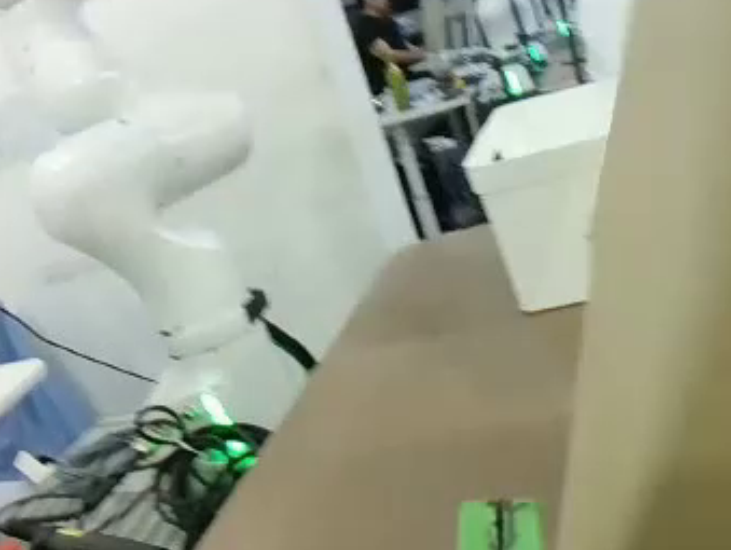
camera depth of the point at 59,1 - 86.3 cm
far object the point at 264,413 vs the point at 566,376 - The point at 264,413
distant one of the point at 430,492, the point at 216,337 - The point at 216,337
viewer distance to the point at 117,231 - 85.3 cm
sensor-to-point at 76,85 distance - 85.7 cm
